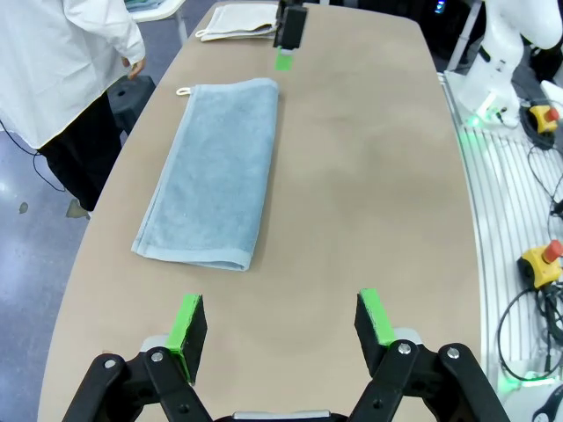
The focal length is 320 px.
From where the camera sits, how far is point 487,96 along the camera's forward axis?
26.62 inches

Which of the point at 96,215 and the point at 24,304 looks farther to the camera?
the point at 24,304

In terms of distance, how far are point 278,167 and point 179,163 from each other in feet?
0.521

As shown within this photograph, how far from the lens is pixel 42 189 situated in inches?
60.86

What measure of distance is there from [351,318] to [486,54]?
716mm

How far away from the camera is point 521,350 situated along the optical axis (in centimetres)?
46.1

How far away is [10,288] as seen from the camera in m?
1.257

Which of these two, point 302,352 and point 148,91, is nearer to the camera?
point 302,352

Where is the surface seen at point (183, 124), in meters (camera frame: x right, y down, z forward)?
(-0.172, -0.163, 0.531)

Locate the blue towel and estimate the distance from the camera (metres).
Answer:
[215,176], 0.479 metres

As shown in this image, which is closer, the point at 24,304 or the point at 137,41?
the point at 137,41

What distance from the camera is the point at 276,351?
0.360 metres

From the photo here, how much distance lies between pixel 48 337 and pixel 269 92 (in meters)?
1.478

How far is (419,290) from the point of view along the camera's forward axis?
394 millimetres

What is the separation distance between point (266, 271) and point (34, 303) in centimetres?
151.9

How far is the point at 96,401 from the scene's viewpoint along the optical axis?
7.0cm

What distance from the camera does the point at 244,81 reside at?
59.2cm

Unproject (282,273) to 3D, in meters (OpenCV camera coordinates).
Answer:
(0.003, 0.074, 0.408)
